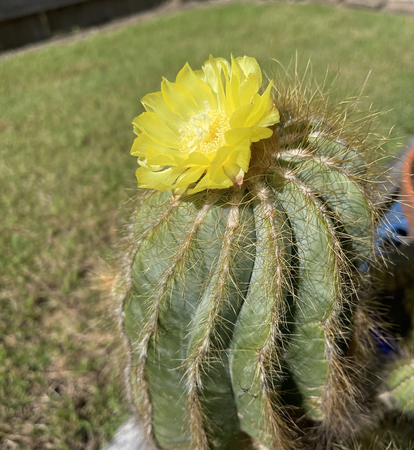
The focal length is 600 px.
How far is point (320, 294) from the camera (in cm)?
19.6
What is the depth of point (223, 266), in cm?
19.2
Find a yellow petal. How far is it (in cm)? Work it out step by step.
Location: (216, 81)
Endpoints: (210, 54), (224, 111)
Span in pixels = √((224 - 210)² + (111 - 54)²) = 59 px
Physical span ≈ 1.9 cm
Depth = focal length · physical span / span in pixels = 600 · 1.9 / 59 = 19.3 cm
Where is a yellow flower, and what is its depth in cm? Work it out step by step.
Location: (202, 126)
Endpoints: (139, 185), (260, 74)
Span in pixels = √((260 - 139)² + (185 - 74)²) = 164 px
Physical span ≈ 5.3 cm
Depth = focal length · physical span / span in pixels = 600 · 5.3 / 164 = 19.4 cm
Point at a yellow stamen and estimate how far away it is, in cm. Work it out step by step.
Location: (205, 132)
Endpoints: (186, 150), (225, 113)
Span in pixels = √((225 - 186)² + (150 - 113)²) = 54 px
Physical span ≈ 1.7 cm
Depth = focal length · physical span / span in pixels = 600 · 1.7 / 54 = 18.9 cm
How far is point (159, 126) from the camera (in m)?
0.198
